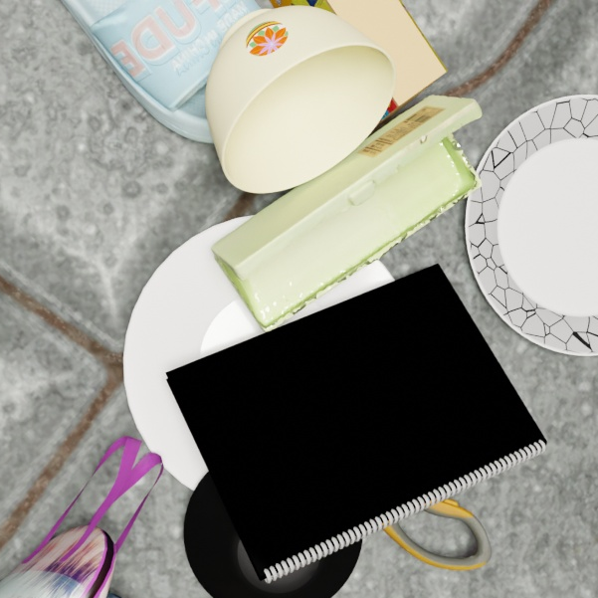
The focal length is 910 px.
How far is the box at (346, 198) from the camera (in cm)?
61.0
